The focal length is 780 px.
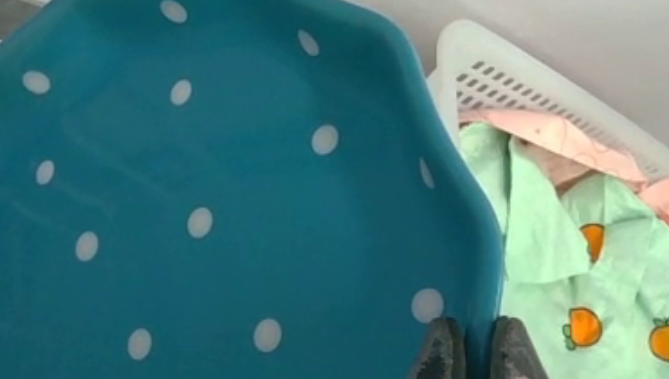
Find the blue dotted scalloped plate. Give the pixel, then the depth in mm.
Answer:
(146, 251), 199 mm

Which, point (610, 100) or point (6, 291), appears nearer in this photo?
point (6, 291)

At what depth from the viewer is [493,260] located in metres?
0.140

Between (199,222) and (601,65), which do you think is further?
(601,65)

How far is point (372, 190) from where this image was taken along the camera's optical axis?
0.552 feet

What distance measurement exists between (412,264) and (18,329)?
11.1 cm

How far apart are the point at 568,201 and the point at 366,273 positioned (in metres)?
0.464

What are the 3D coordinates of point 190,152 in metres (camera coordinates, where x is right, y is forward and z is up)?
(-0.033, 0.198, 0.009)

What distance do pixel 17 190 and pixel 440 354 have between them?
148 millimetres

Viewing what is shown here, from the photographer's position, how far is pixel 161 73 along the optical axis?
20.8 centimetres

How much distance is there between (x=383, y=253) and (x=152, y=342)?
0.208 ft

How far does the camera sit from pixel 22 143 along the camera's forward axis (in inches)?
8.92

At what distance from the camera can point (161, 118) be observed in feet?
0.674

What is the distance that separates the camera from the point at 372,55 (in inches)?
6.67

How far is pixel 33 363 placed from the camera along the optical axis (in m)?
0.208

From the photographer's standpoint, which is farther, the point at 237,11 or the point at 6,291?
the point at 6,291

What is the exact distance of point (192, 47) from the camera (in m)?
0.205

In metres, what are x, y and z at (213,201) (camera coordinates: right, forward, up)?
(-0.027, 0.192, -0.003)
